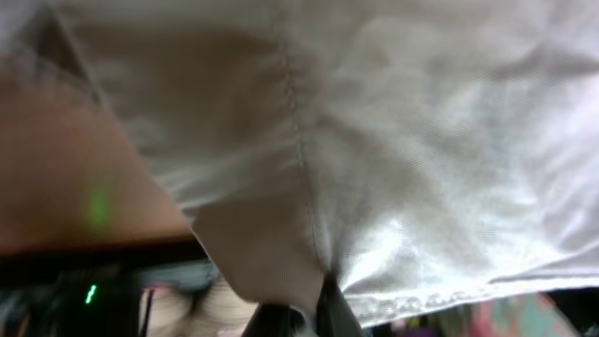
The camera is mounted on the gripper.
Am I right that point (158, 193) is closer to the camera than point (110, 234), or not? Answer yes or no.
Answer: yes
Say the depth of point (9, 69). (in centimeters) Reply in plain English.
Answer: 11.1 centimetres from the camera.
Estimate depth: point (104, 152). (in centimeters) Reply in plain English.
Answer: The depth is 16.3 centimetres.
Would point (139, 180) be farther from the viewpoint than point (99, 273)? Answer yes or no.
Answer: no
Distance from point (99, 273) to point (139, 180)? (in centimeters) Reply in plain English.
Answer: About 13.0 centimetres, straight-line.
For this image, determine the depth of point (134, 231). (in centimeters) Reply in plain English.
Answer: It's 26.3 centimetres away.
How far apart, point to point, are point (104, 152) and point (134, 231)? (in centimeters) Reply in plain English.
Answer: Best guess: 12.0 centimetres.
